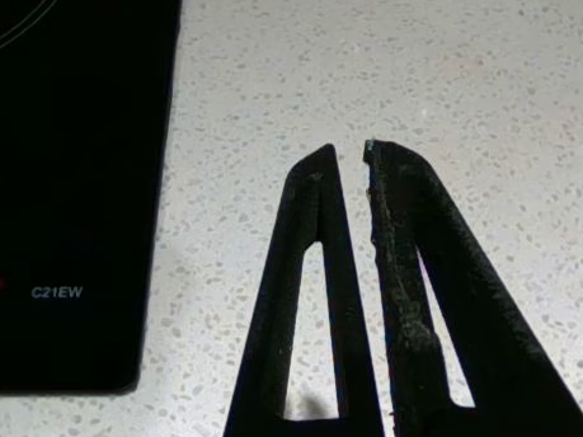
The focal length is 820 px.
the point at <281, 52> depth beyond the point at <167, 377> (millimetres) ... 89
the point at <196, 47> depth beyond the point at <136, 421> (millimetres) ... 101
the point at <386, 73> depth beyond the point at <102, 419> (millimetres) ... 87
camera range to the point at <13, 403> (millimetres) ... 315
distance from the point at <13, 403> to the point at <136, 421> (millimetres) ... 49
